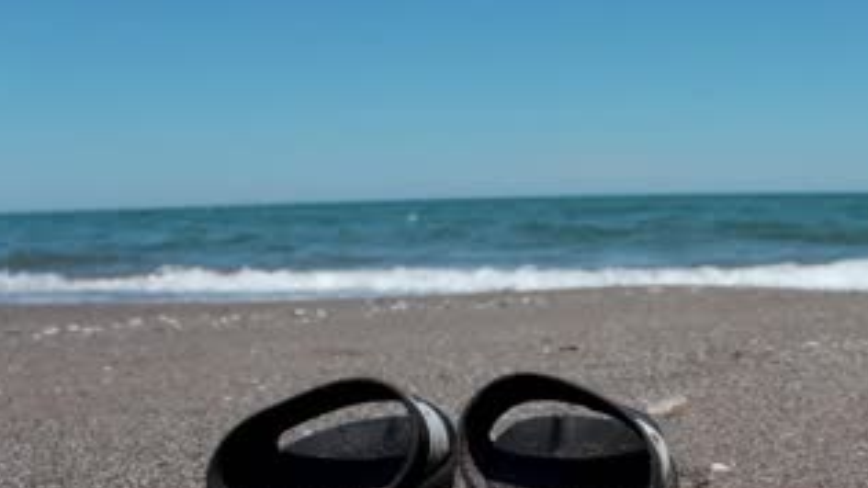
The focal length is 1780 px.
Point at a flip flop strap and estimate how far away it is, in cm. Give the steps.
Position in the image: (318, 406)
Endpoints: (221, 442), (439, 414)
Apparent span = sqrt((439 - 221)^2 + (442 - 414)^2) = 220 px
True span: about 11.0 cm
Distance = focal length * true span / apparent span = 1780 * 11.0 / 220 = 89.0 cm
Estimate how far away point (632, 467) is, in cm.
90.6
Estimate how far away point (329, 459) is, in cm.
92.4
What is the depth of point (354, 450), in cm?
93.5
